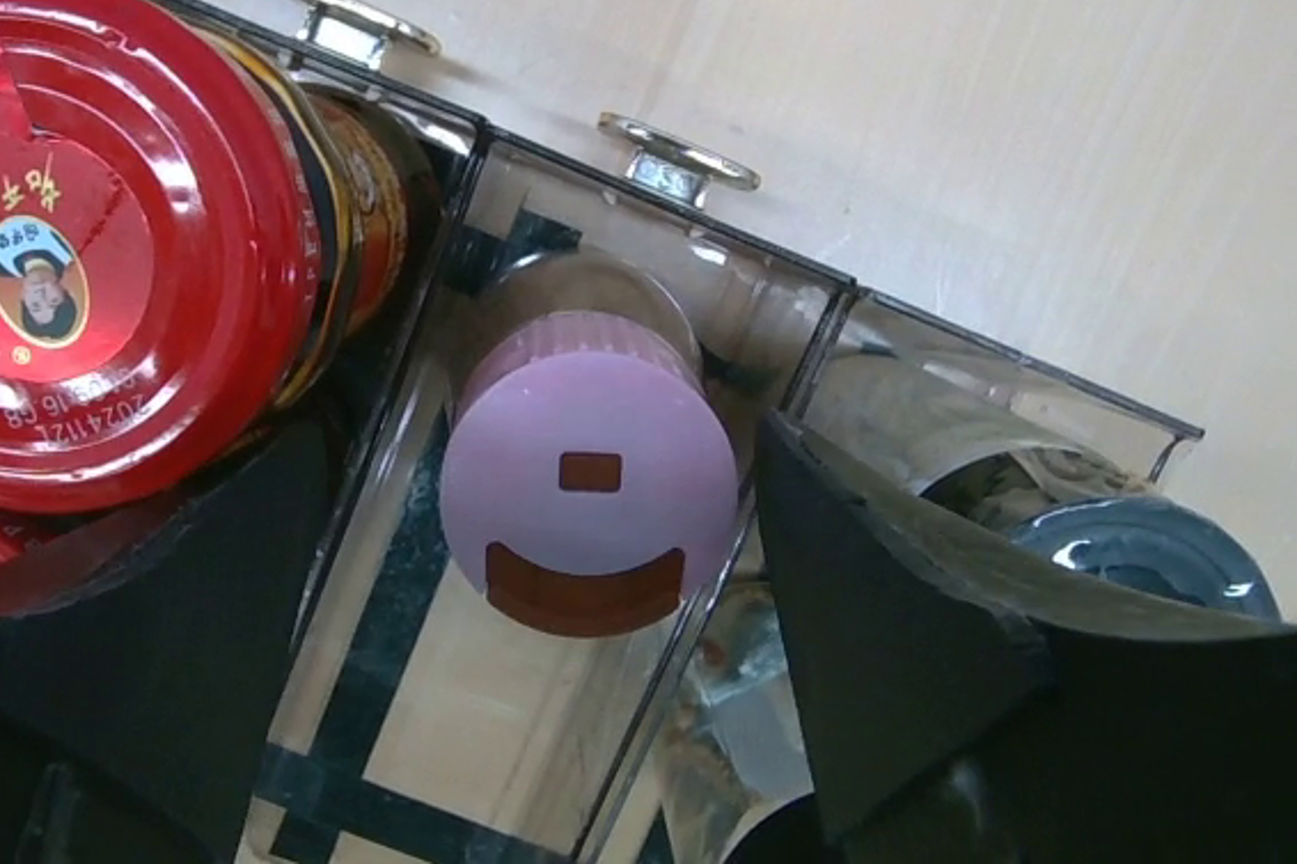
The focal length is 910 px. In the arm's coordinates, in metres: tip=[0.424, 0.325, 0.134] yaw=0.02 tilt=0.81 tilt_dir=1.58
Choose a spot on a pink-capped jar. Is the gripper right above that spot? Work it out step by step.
Pink-capped jar: pixel (587, 503)
Spot straight below the gripper: (536, 437)
Gap right in the picture ~ 0.008 m
Gap up in the picture ~ -0.007 m
Picture right, in the arm's axes = (cos(yaw), sin(yaw)) = (cos(0.02), sin(0.02)) = (1.000, 0.020)
Picture up, in the arm's axes = (-sin(yaw), cos(yaw)) = (-0.020, 1.000)
Move = gap right * picture right + gap up * picture up = 0.008 * (1.000, 0.020) + (-0.007) * (-0.020, 1.000) = (0.008, -0.007) m
New position = tip + move = (0.424, 0.325) + (0.008, -0.007) = (0.432, 0.318) m
Distance to move = sqrt(0.008**2 + (-0.007)**2) = 0.011 m
Lined up (within 0.02 m)? 0.011 < 0.02, so yes
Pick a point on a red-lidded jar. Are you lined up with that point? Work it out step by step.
Red-lidded jar: pixel (49, 234)
Spot straight below the gripper: (536, 437)
Gap right in the picture ~ -0.054 m
Gap up in the picture ~ 0.033 m
Picture right, in the arm's axes = (cos(yaw), sin(yaw)) = (cos(0.02), sin(0.02)) = (1.000, 0.020)
Picture up, in the arm's axes = (-sin(yaw), cos(yaw)) = (-0.020, 1.000)
Move = gap right * picture right + gap up * picture up = -0.054 * (1.000, 0.020) + 0.033 * (-0.020, 1.000) = (-0.055, 0.032) m
New position = tip + move = (0.424, 0.325) + (-0.055, 0.032) = (0.369, 0.357) m
Distance to move = sqrt((-0.055)**2 + 0.032**2) = 0.064 m
Lined up (within 0.02 m)? 0.064 >= 0.02, so no
